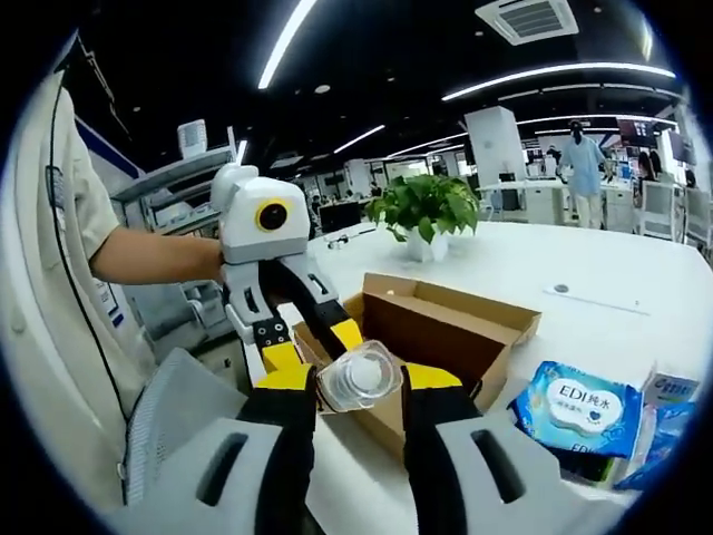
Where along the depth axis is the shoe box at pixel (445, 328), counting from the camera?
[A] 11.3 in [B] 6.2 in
A
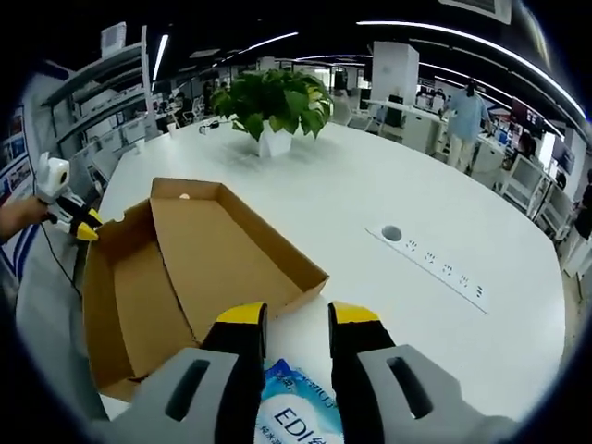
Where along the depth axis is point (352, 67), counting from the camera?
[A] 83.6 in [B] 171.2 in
B
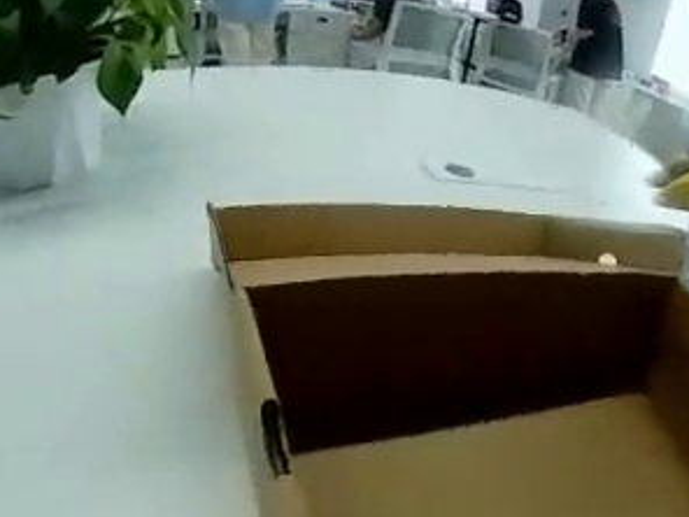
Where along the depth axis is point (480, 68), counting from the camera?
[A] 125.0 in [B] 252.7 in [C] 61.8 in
A
